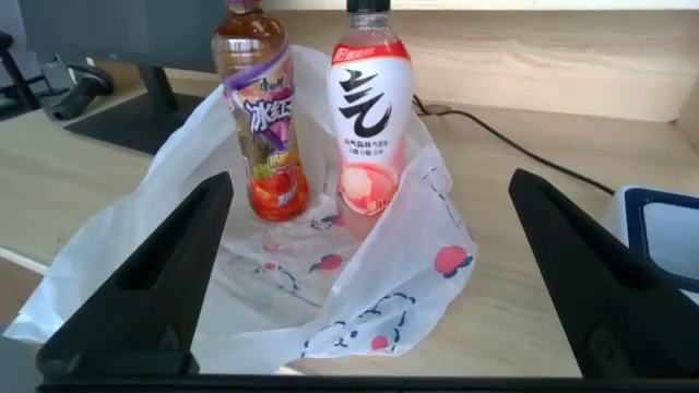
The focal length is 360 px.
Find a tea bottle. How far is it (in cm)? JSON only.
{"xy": [262, 109], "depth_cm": 29.7}
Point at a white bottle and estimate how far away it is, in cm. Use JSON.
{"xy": [371, 115], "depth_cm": 25.6}
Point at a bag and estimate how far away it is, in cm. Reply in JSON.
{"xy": [371, 317], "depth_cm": 24.4}
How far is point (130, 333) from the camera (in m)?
0.07
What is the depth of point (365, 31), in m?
0.24
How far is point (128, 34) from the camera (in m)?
0.51
